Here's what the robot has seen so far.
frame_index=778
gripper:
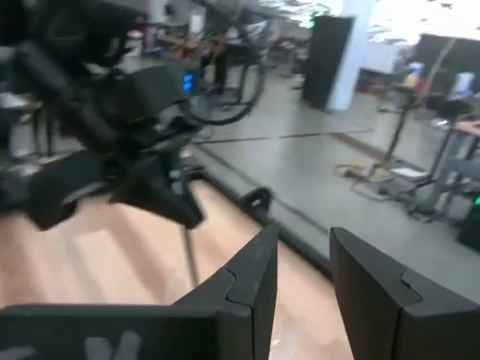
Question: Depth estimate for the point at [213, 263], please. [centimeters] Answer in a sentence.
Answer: Its depth is about 46.5 cm.

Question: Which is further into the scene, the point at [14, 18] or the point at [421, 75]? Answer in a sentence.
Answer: The point at [421, 75], it's more distant.

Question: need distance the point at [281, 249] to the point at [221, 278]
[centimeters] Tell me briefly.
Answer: Somewhere around 46.1 cm.

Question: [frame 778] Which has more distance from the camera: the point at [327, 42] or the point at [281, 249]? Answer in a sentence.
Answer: The point at [327, 42] is the farther one.

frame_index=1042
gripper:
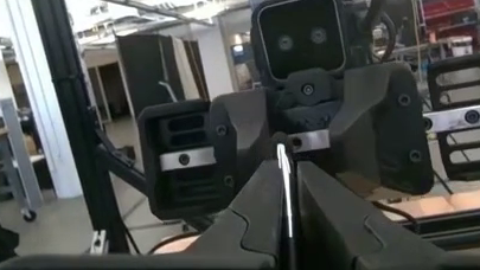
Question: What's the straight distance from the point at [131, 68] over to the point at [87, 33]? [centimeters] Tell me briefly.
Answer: Roughly 153.8 cm.

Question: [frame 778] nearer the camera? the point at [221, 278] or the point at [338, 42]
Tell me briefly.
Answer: the point at [221, 278]

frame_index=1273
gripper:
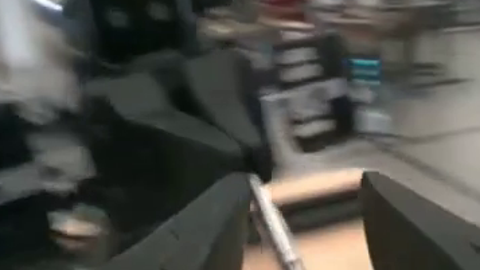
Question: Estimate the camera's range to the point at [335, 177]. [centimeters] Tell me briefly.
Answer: Approximately 72.9 cm.

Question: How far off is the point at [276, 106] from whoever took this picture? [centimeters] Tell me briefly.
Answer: Maybe 20.0 cm.

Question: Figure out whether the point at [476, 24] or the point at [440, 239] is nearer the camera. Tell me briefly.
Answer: Looks like the point at [440, 239].

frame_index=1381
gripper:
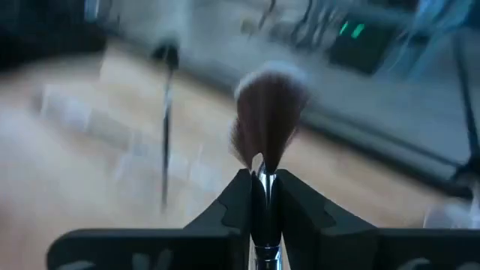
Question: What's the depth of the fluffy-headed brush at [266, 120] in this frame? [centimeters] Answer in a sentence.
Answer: The depth is 9.7 cm.

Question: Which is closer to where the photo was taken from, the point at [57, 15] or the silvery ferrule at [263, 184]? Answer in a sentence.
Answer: It's the silvery ferrule at [263, 184].

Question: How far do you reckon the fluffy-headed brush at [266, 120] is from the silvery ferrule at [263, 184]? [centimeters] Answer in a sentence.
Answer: That's roughly 2.5 cm.

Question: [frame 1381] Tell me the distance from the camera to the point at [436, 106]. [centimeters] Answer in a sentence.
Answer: It's roughly 216.8 cm from the lens.

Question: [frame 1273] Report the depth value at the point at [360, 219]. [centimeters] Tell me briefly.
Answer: 60.7 cm from the camera.

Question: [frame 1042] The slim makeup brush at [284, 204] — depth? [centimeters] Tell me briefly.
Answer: Roughly 8.2 cm.

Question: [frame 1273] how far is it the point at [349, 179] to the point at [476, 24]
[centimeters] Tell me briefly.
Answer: roughly 448.9 cm

